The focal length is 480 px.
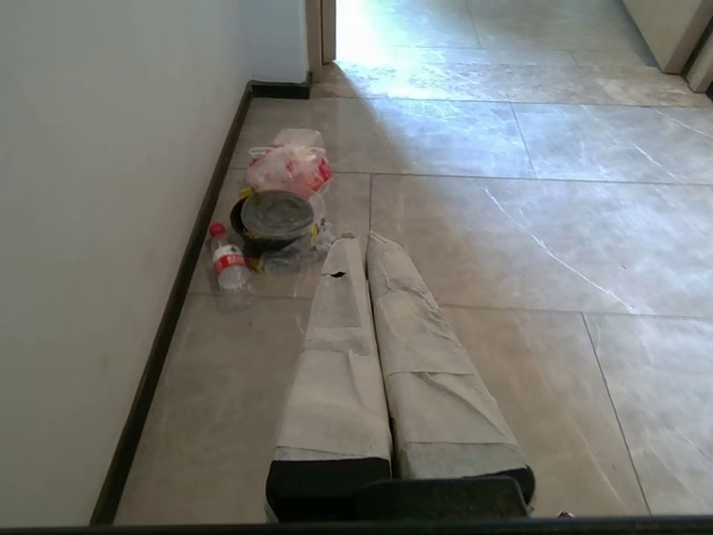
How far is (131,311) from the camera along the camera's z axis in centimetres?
72.7

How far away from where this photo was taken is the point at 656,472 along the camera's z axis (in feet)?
2.44

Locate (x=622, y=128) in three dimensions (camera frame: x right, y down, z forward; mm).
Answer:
(730, -385, 1393)

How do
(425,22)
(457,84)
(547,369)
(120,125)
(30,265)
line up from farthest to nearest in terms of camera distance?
(425,22)
(457,84)
(547,369)
(120,125)
(30,265)

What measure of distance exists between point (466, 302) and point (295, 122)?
0.75 metres

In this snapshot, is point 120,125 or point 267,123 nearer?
point 120,125

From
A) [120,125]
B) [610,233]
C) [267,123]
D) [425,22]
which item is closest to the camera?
[120,125]

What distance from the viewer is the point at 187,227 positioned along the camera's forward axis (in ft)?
3.19

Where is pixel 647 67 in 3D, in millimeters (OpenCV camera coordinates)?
(943, -652, 1650)

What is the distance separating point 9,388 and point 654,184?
1354 millimetres

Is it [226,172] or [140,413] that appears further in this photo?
[226,172]

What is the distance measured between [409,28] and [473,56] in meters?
0.31

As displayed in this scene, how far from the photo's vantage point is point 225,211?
111.5cm

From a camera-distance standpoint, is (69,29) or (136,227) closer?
(69,29)

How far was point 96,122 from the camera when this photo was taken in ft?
1.97

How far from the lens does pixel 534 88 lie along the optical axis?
1539 millimetres

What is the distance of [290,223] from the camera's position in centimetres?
97.3

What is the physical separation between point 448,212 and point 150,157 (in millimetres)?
656

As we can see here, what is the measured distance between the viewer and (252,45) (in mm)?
1371

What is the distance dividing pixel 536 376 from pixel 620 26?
1642mm

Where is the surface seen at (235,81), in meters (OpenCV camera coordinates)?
(-0.330, -0.504, 1.293)

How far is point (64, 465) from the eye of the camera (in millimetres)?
561

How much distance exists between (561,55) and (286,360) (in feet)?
4.86
